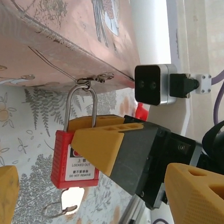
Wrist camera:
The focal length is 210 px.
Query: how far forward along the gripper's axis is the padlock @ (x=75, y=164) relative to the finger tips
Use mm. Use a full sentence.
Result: For the fingertips to be even with the padlock @ (x=75, y=164), the arm must advance 61 millimetres.
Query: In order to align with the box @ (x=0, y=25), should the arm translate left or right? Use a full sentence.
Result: Compared with the jaws, the box @ (x=0, y=25) is off to the left.
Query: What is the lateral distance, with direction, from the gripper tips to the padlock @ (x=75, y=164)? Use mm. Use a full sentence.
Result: I need to move sideways to line up with the padlock @ (x=75, y=164), and the move is 13 millimetres left.
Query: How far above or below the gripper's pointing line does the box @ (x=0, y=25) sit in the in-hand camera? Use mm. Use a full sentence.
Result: Relative to where the jaws point in the wrist view, the box @ (x=0, y=25) is 62 millimetres up.
